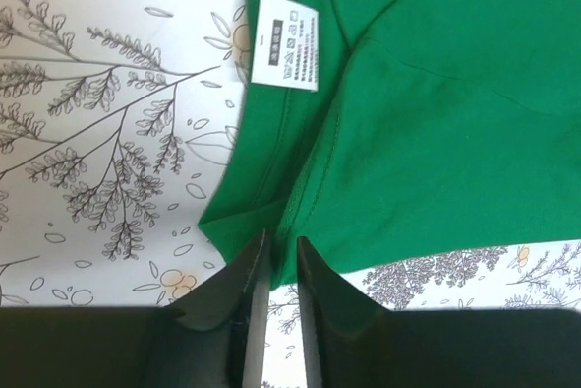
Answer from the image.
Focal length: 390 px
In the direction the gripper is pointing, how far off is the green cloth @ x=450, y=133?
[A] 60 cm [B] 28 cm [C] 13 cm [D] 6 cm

D

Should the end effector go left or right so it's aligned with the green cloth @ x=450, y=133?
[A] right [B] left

A

